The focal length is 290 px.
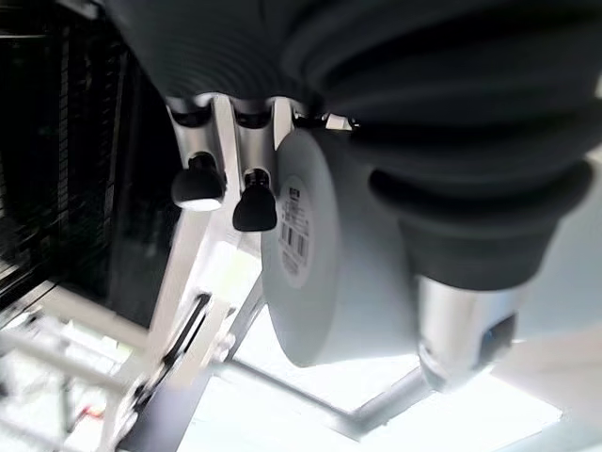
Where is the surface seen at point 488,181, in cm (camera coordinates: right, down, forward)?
(3.1, -1.0, 5.0)

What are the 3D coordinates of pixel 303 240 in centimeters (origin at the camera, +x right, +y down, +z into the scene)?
(-0.2, -0.1, 10.1)

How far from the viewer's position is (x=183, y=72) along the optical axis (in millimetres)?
73

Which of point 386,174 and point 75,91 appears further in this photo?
point 75,91

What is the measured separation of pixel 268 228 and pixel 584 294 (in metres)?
0.109

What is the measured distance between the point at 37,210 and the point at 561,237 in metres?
0.809

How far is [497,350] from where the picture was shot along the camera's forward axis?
0.275 feet

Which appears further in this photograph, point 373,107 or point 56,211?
point 56,211

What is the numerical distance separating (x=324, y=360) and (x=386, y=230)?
45 millimetres

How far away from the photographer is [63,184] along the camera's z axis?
0.550m

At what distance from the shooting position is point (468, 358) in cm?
8.2

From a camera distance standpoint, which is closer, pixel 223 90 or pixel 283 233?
pixel 223 90

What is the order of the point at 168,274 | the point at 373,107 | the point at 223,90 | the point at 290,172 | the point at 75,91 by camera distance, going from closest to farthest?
the point at 373,107 < the point at 223,90 < the point at 290,172 < the point at 75,91 < the point at 168,274

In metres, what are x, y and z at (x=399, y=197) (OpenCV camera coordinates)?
(0.020, -0.010, 0.062)

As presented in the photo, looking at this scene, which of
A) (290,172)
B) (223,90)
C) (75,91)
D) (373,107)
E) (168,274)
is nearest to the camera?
(373,107)

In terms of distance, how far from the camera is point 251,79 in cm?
7.2

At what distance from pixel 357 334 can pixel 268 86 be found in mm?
72

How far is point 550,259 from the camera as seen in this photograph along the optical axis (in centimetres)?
8.3

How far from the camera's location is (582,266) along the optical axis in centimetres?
8.8

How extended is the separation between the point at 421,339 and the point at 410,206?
0.153 ft

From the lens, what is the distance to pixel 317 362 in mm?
94

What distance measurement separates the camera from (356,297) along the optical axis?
0.263 ft
